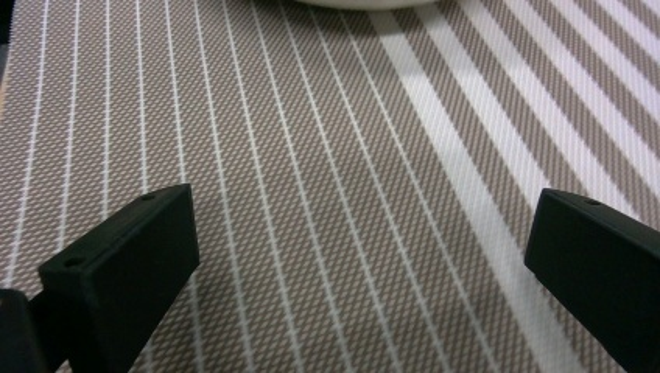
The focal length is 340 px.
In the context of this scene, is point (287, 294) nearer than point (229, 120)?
Yes

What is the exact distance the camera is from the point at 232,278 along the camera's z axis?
0.335 feet

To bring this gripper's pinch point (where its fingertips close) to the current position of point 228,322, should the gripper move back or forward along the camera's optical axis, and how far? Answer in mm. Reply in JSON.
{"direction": "back", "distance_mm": 17}

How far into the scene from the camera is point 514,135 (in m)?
0.127

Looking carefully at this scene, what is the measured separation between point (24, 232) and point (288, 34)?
122 mm

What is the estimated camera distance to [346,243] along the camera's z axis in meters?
0.108

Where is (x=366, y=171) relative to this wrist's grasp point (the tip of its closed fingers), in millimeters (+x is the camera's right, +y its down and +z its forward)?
(3, -13, 6)

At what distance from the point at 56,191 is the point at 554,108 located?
7.33 inches

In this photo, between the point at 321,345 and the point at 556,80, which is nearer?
the point at 321,345

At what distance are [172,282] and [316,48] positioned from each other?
111 mm

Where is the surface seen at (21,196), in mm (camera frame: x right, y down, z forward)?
(-104, 3, 113)

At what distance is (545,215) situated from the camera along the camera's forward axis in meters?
0.082

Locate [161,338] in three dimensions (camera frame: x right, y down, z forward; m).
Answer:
(-0.048, 0.043, 0.094)

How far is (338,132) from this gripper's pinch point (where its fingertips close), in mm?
31

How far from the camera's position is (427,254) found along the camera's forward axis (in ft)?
0.349

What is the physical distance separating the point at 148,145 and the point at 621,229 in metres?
0.138

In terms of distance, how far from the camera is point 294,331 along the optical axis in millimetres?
96

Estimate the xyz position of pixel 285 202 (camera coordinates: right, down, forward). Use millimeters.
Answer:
(-15, 5, 114)

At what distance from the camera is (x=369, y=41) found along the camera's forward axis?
14.8 cm

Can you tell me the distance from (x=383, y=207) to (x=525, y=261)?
0.153 feet

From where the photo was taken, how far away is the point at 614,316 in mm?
67

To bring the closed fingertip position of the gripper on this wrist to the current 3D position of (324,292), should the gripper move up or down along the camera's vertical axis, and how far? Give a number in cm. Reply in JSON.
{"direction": "down", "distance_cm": 2.4}

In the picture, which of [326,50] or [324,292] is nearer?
[324,292]

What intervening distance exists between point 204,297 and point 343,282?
4.1 cm

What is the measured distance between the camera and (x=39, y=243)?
0.106 metres
